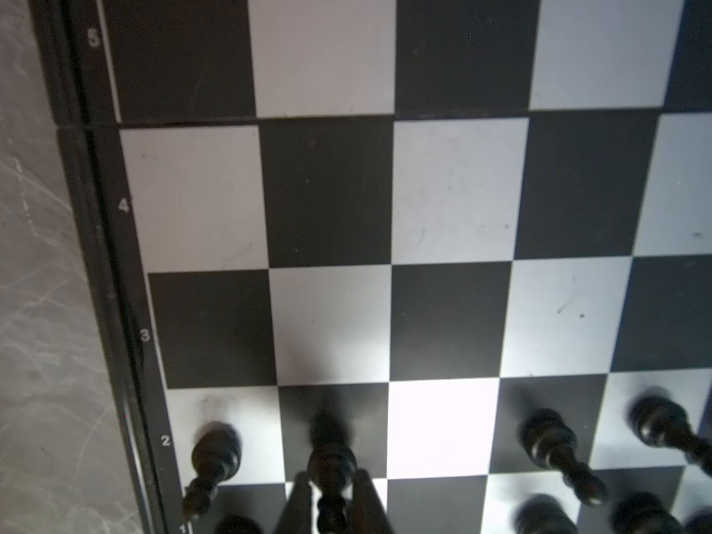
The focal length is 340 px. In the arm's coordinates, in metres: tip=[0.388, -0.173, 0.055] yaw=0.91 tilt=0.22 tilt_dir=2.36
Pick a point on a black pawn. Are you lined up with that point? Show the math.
Black pawn: pixel (331, 465)
Where the gripper would land: (330, 476)
Gap right in the image ≈ 0.001 m
Gap up in the image ≈ 0.000 m
Image right, in the arm's axes = (cos(yaw), sin(yaw)) = (cos(0.91), sin(0.91)) = (0.614, 0.790)
Image up, in the arm's axes = (-sin(yaw), cos(yaw)) = (-0.790, 0.614)
Move = gap right × image right + gap up × image up = 0.001 × (0.614, 0.790) + 0.000 × (-0.790, 0.614) = (0.001, 0.001) m
Goal = tip + move = (0.388, -0.173) + (0.001, 0.001) = (0.389, -0.172) m
Length of the move = √(0.001² + 0.001²) = 0.001 m
Lined up (within 0.02 m)? 0.001 < 0.02, so yes
